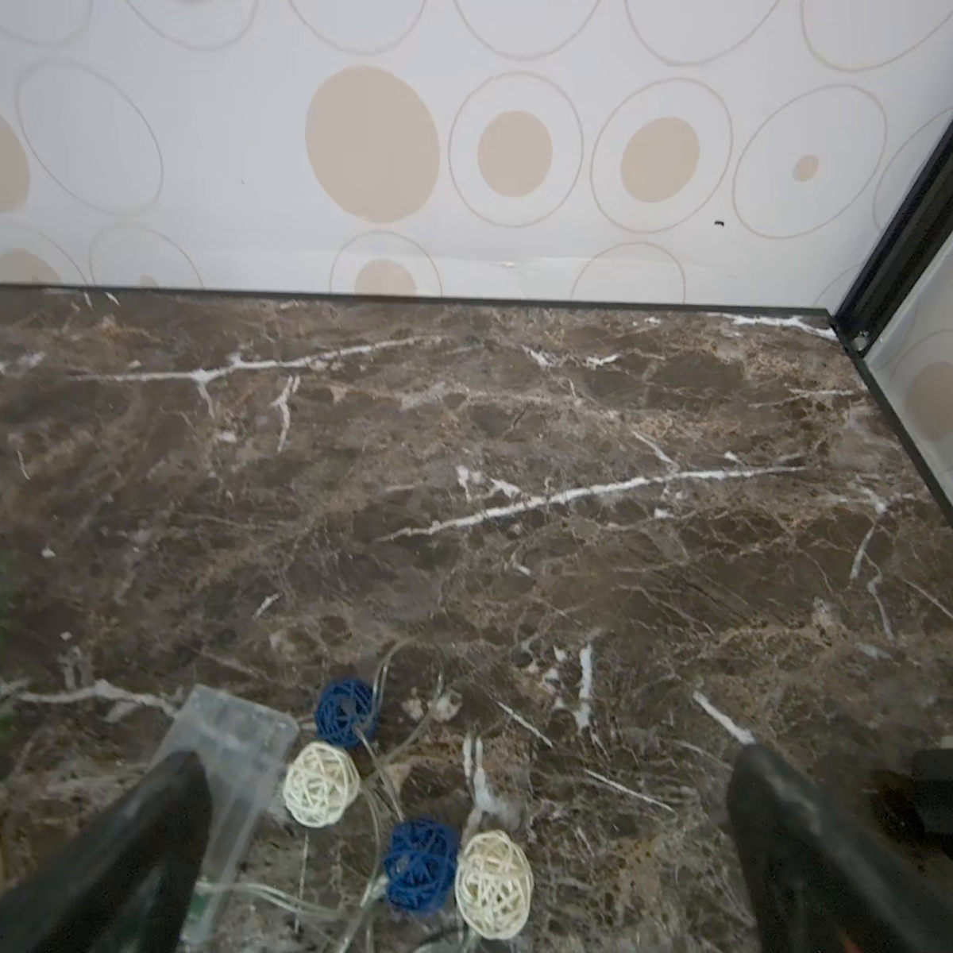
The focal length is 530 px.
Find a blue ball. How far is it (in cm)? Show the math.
Location: (425, 842)
Edges: (384, 860), (455, 872)
Size in the image = sqrt((455 - 384)**2 + (872 - 860)**2) = 72 px
Actual size ~ 2.7 cm
Distance = focal length * actual size / size in the image = 530 * 2.7 / 72 = 19.9 cm
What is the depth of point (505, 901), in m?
0.200
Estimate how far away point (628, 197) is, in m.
0.434
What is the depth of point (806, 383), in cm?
39.9
